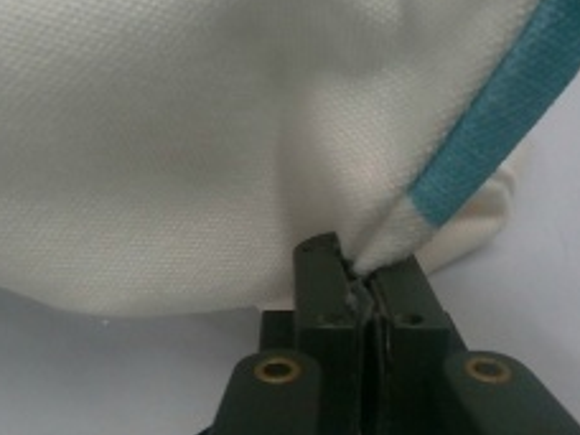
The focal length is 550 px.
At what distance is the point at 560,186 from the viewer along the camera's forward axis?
0.505 ft

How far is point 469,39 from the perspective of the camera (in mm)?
75

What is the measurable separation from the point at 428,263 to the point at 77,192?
0.086 meters

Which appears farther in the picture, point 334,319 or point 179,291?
point 179,291

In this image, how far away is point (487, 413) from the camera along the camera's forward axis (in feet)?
0.198

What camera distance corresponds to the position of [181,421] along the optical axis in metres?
0.125

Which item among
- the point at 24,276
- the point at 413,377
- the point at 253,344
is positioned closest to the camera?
the point at 413,377

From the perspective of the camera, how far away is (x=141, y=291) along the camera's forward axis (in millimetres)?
104

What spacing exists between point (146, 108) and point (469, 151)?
58mm

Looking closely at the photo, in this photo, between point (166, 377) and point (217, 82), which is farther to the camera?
point (166, 377)

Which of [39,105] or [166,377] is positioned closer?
[39,105]

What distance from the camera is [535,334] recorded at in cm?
13.0

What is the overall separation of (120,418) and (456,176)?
9.4 cm

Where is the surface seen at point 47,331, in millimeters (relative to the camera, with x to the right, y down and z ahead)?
(-62, 29, 141)

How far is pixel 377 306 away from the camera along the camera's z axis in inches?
3.30

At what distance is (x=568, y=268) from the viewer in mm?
139

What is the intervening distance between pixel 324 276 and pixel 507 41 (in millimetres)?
43

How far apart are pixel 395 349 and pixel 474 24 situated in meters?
0.045

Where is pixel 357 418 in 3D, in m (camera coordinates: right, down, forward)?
(0.010, 0.029, 0.078)

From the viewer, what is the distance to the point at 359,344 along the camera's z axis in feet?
0.259

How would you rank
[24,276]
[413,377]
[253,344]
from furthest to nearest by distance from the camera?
[253,344], [24,276], [413,377]

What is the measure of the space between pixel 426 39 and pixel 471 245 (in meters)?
0.074

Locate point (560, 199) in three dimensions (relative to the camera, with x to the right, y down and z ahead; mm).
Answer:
(75, -5, 151)
